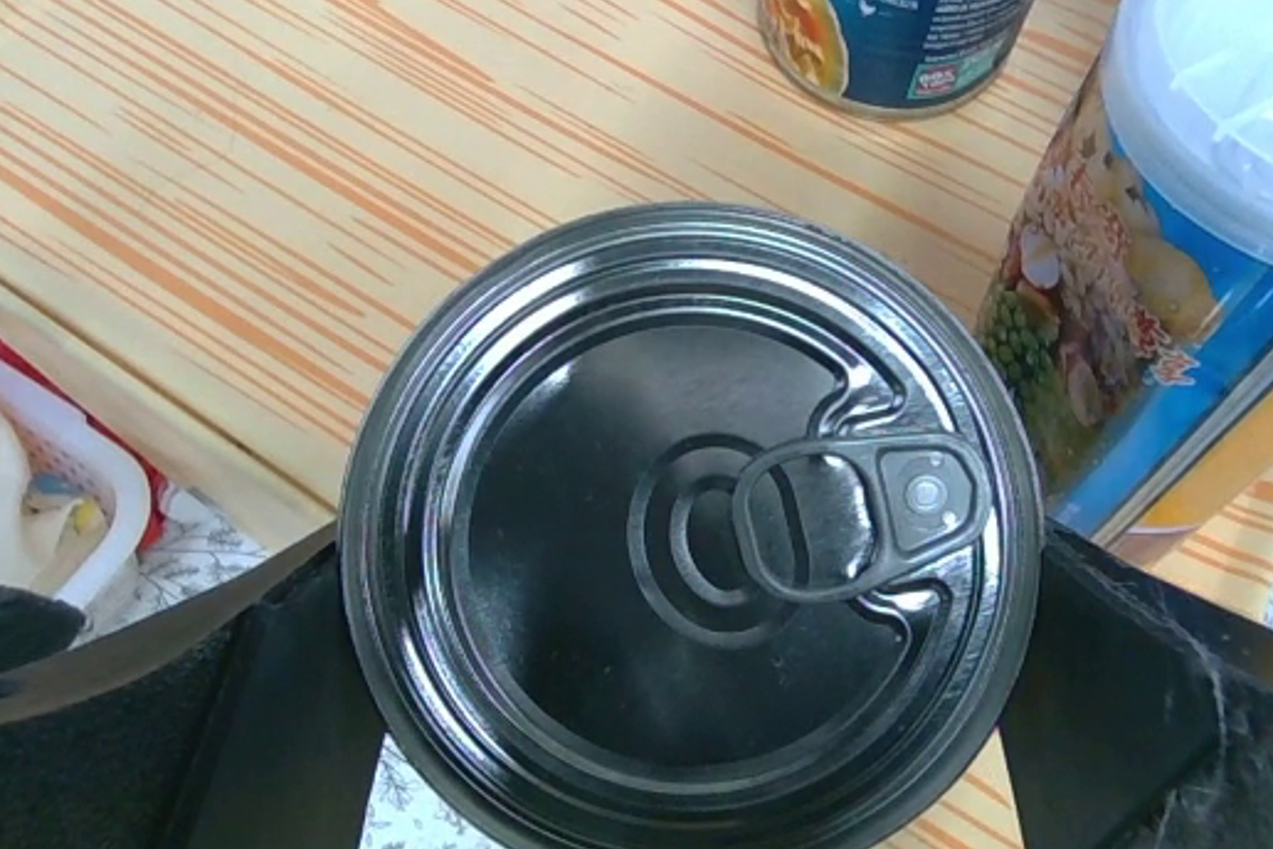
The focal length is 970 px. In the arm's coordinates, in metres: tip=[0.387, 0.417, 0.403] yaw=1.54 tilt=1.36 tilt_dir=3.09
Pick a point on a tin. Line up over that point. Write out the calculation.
Tin: at (694, 509)
Where the gripper would land: (694, 506)
Error right in the picture ~ -0.004 m
Error up in the picture ~ -0.014 m
Picture right, in the arm's axes = (cos(yaw), sin(yaw)) = (cos(1.54), sin(1.54)) = (0.031, 1.000)
Picture up, in the arm's axes = (-sin(yaw), cos(yaw)) = (-1.000, 0.031)
Move = error right * picture right + error up * picture up = -0.004 * (0.031, 1.000) + (-0.014) * (-1.000, 0.031) = (0.014, -0.004) m
Goal = tip + move = (0.387, 0.417) + (0.014, -0.004) = (0.401, 0.413) m
Distance to move = sqrt(0.014**2 + (-0.004)**2) = 0.015 m
Lined up before moving (within 0.02 m)? 0.015 < 0.02, so yes
